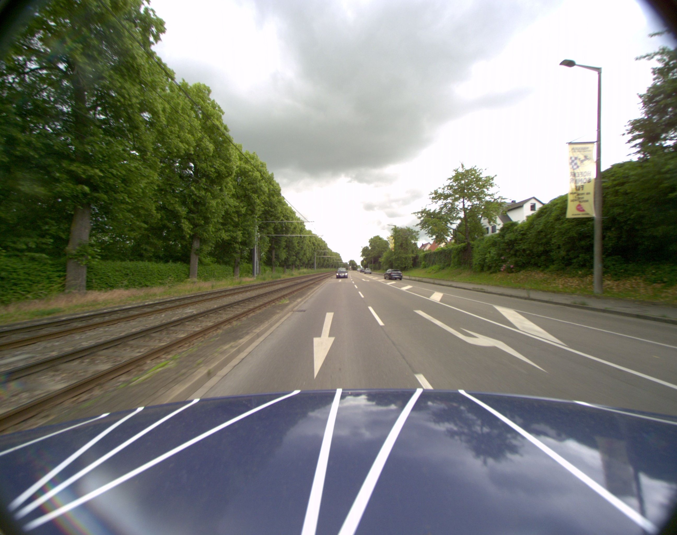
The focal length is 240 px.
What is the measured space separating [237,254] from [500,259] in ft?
84.3

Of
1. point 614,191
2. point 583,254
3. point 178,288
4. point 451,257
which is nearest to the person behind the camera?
point 614,191

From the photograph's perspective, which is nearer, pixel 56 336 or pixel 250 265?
pixel 56 336

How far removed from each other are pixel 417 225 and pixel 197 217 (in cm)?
2257

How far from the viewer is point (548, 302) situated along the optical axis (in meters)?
10.9

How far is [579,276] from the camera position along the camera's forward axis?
13655 millimetres

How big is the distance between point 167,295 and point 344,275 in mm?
25993

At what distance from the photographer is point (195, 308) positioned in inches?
440

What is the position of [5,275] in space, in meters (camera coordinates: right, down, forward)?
(-11.81, 0.20, 8.40)

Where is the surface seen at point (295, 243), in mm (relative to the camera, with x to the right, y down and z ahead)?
(-9223, -5635, 49617)

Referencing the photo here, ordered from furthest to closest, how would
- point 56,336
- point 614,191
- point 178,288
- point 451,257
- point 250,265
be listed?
point 451,257
point 250,265
point 178,288
point 614,191
point 56,336

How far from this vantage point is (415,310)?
29.0 feet

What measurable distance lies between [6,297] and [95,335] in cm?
523

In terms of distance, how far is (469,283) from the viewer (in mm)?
21684

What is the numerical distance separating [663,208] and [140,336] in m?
19.2

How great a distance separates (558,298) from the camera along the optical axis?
12.0m

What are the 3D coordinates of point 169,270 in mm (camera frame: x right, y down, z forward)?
(-12090, -3, 16861)

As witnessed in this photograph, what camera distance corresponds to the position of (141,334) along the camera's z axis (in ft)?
22.1

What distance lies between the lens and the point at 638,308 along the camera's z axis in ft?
30.0

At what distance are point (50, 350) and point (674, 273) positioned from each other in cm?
2172

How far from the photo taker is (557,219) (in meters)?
14.0

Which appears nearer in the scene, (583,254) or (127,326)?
(127,326)

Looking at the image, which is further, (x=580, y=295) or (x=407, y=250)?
(x=407, y=250)
